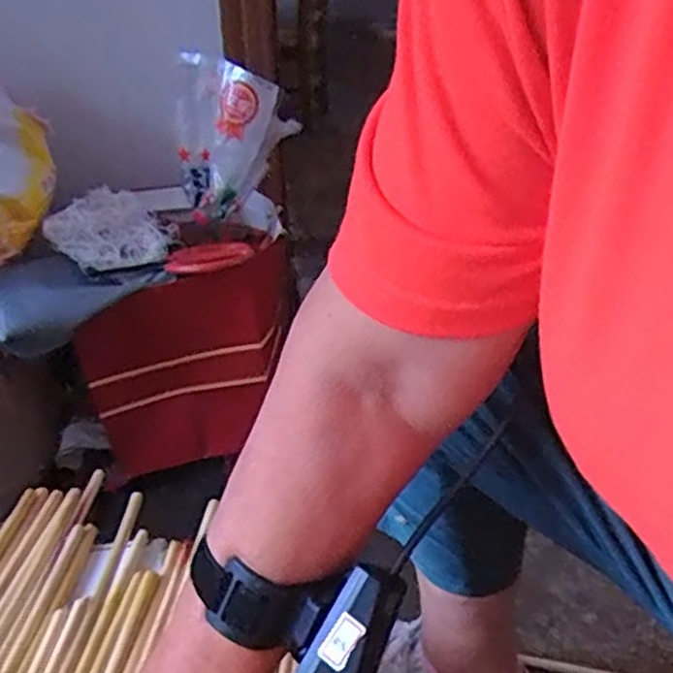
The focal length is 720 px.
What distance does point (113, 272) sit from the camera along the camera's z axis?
68.6cm

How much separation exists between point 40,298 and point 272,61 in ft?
1.71

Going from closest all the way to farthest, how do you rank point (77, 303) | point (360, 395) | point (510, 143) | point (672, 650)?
point (510, 143) → point (360, 395) → point (77, 303) → point (672, 650)

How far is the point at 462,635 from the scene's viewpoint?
1.844 ft

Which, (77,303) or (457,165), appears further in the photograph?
(77,303)

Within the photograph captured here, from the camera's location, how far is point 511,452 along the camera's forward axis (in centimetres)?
42.3

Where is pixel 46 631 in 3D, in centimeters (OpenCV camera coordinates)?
(-18.6, 18.9, 46.1)

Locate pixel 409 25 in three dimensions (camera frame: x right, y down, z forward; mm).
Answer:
(27, -116, 269)

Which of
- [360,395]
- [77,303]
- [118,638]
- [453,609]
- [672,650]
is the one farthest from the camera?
[672,650]

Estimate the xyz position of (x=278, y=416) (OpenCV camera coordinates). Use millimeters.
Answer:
(-28, 38, 344)

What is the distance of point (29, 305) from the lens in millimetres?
618

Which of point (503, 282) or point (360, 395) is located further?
point (360, 395)

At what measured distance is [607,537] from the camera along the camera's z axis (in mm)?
410

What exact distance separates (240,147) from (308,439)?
0.47 meters

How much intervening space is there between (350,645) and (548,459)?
160mm

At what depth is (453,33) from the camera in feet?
0.81

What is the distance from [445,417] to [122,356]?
16.40 inches

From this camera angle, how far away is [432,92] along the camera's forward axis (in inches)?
10.25

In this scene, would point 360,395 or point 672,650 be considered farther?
point 672,650

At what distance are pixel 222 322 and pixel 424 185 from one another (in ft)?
1.51

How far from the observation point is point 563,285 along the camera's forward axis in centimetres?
25.1

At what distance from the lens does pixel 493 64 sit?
0.799 ft
